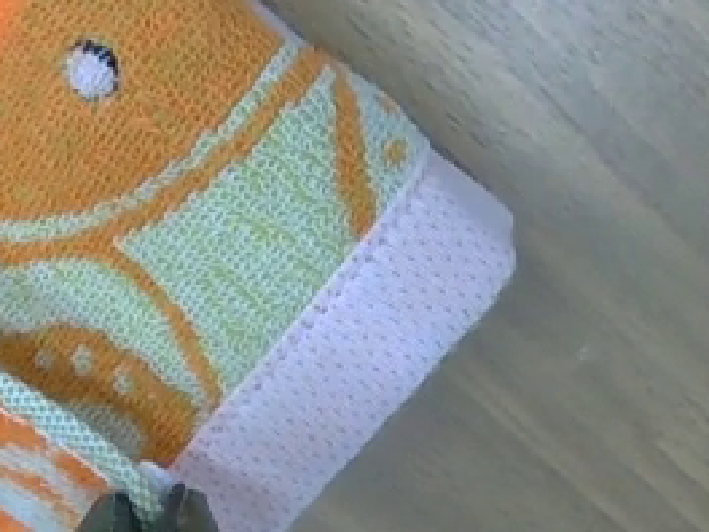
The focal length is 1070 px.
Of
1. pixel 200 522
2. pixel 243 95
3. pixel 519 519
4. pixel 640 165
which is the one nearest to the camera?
pixel 200 522

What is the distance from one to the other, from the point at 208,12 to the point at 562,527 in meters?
0.117

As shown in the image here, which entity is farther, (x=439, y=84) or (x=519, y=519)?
(x=519, y=519)

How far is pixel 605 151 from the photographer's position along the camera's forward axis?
0.184 meters

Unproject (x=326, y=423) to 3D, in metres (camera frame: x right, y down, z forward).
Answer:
(-0.005, 0.026, 0.176)

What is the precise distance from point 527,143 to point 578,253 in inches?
0.85

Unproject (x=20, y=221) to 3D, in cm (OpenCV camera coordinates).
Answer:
(-5.4, -0.7, 16.7)

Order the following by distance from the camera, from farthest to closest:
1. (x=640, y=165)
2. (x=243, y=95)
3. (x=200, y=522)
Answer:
(x=640, y=165)
(x=243, y=95)
(x=200, y=522)

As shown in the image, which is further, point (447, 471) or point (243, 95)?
point (447, 471)

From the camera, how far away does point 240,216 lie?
16.8cm

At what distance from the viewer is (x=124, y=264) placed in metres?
0.169

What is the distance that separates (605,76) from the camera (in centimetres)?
18.0

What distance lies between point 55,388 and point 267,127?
5.6 centimetres

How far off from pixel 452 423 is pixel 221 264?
5.7 cm

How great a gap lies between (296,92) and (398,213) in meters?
0.024

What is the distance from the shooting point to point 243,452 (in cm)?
17.6

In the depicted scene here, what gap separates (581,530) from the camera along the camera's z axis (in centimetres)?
20.8

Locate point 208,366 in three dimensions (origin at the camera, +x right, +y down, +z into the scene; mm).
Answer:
(-24, 17, 173)

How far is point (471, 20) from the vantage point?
176 mm

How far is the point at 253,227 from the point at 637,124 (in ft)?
0.212

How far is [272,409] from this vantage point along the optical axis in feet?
0.573

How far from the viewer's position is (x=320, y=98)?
6.58 inches
